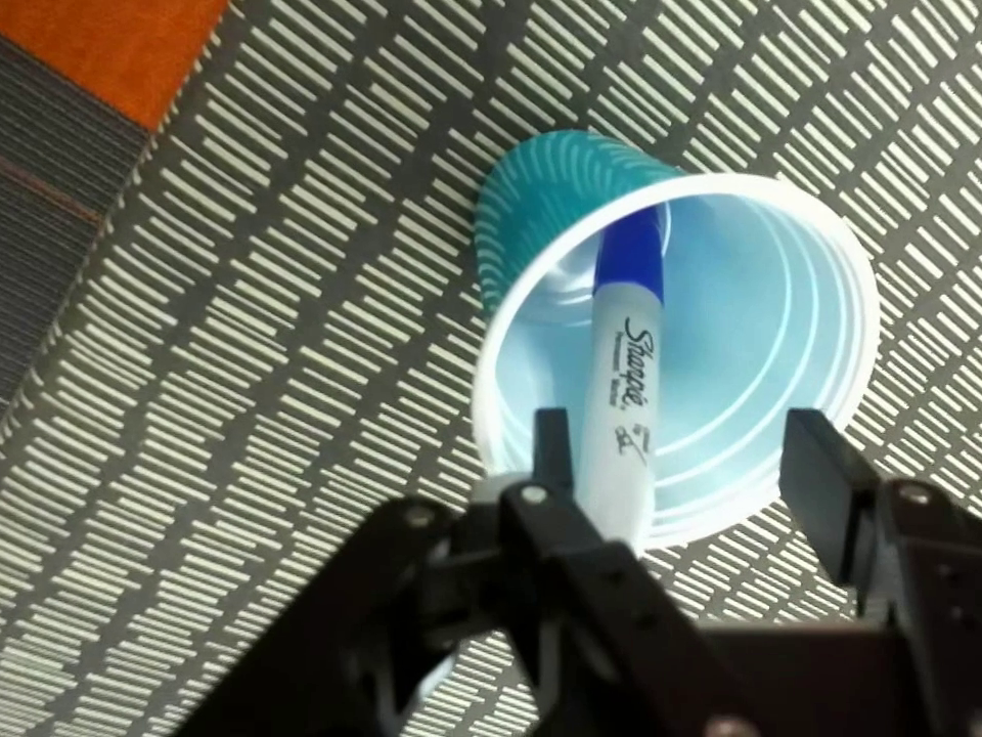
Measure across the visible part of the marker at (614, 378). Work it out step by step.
Actual size ~ 1.8 cm
Edges: (589, 377), (659, 381)
Apparent size = sqrt((659 - 589)**2 + (381 - 377)**2) = 70 px
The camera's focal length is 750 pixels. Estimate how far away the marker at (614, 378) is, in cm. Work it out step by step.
Depth = focal length * actual size / apparent size = 750 * 1.8 / 70 = 19.3 cm
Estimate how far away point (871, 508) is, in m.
0.128
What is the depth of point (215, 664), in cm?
33.5
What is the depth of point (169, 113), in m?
0.232
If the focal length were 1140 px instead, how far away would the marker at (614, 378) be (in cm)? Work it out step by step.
Depth = focal length * actual size / apparent size = 1140 * 1.8 / 70 = 29.3 cm
